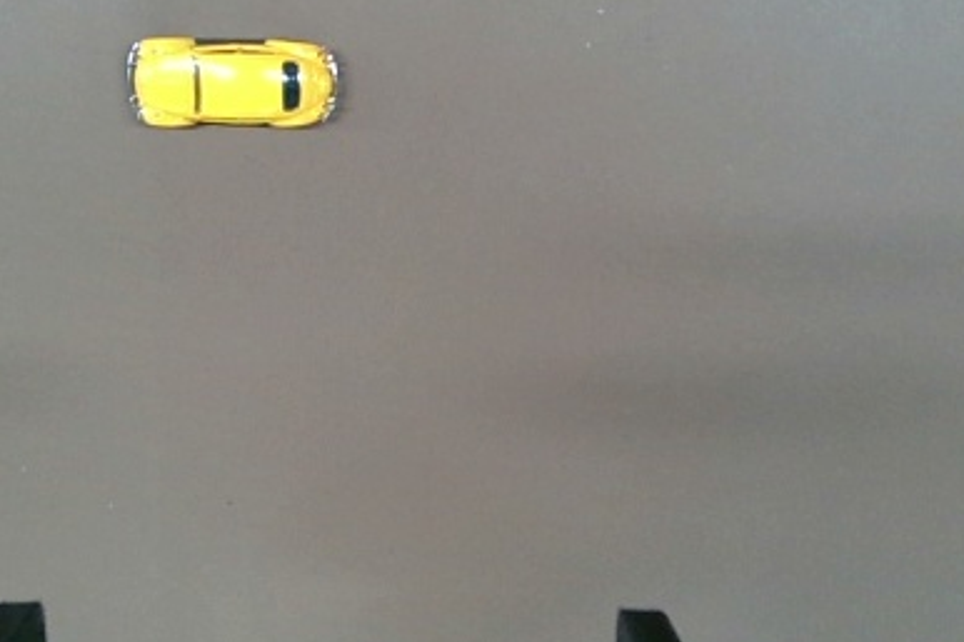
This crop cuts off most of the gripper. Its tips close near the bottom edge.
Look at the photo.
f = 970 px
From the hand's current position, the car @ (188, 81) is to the left.
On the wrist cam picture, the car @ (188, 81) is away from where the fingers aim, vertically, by 12.2 centimetres up.
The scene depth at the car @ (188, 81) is 50.5 centimetres.
